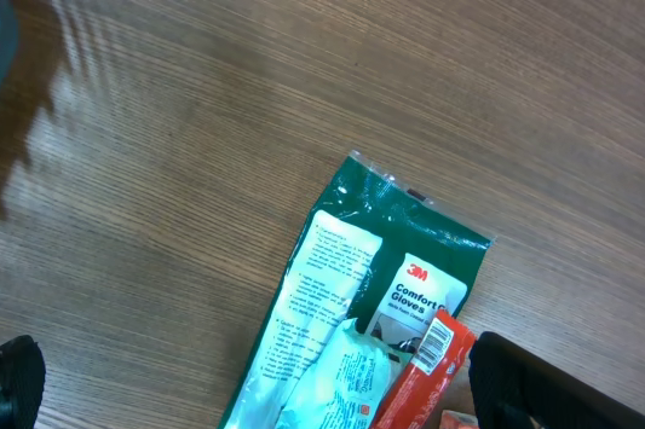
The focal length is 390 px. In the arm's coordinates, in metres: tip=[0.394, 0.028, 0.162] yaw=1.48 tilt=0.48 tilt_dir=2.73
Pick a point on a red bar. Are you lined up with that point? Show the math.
Red bar: at (422, 375)
Where the gripper would land: (222, 267)
Error right in the picture ≈ 0.119 m
Error up in the picture ≈ -0.061 m
Picture right, in the arm's axes = (cos(yaw), sin(yaw)) = (cos(1.48), sin(1.48)) = (0.091, 0.996)
Picture up, in the arm's axes = (-sin(yaw), cos(yaw)) = (-0.996, 0.091)
Move = error right × picture right + error up × picture up = 0.119 × (0.091, 0.996) + (-0.061) × (-0.996, 0.091) = (0.072, 0.113) m
Target = tip + move = (0.394, 0.028) + (0.072, 0.113) = (0.466, 0.141) m
Length of the move = √(0.072² + 0.113²) = 0.134 m
Lined up (within 0.02 m)? 0.134 ≥ 0.02, so no
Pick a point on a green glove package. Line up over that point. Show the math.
Green glove package: at (362, 314)
Where the gripper would land: (222, 267)
Error right in the picture ≈ 0.095 m
Error up in the picture ≈ -0.032 m
Picture right, in the arm's axes = (cos(yaw), sin(yaw)) = (cos(1.48), sin(1.48)) = (0.091, 0.996)
Picture up, in the arm's axes = (-sin(yaw), cos(yaw)) = (-0.996, 0.091)
Move = error right × picture right + error up × picture up = 0.095 × (0.091, 0.996) + (-0.032) × (-0.996, 0.091) = (0.041, 0.092) m
Target = tip + move = (0.394, 0.028) + (0.041, 0.092) = (0.435, 0.120) m
Length of the move = √(0.041² + 0.092²) = 0.101 m
Lined up to begin with (within 0.02 m)? 0.101 ≥ 0.02, so no
